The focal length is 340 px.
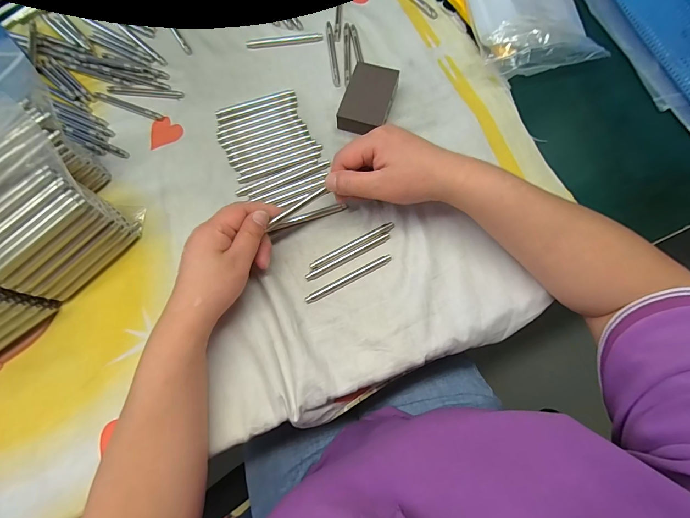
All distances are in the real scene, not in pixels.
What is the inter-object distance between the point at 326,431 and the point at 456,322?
26.5 centimetres

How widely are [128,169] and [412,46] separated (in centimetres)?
36.5

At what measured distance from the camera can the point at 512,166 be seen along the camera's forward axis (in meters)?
0.370

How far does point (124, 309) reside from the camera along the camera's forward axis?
337 millimetres

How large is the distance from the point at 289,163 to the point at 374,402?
34.8 centimetres

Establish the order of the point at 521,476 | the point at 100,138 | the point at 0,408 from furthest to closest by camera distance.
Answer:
the point at 100,138
the point at 0,408
the point at 521,476

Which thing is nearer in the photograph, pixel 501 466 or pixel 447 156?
pixel 501 466

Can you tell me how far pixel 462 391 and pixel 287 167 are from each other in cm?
35.9

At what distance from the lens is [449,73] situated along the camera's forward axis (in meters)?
0.401

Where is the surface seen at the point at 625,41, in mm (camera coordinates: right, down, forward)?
(332, -257, 403)

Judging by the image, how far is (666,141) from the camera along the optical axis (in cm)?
37.8

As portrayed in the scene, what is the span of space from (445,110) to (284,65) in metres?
0.201

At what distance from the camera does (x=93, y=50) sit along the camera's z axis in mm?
428

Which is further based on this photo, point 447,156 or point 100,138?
point 100,138

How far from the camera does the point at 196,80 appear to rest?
1.360 ft

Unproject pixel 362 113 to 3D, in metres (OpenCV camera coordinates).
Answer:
(0.018, -0.155, 0.364)

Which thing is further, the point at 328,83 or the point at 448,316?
the point at 328,83

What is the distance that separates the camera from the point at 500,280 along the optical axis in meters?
0.335

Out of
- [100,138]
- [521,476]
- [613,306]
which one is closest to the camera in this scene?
[521,476]

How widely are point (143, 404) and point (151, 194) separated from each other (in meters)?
0.220

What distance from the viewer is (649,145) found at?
0.379m

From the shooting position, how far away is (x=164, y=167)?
0.381 meters

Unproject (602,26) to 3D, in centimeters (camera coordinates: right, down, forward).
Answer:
(31.5, -28.4, 41.7)
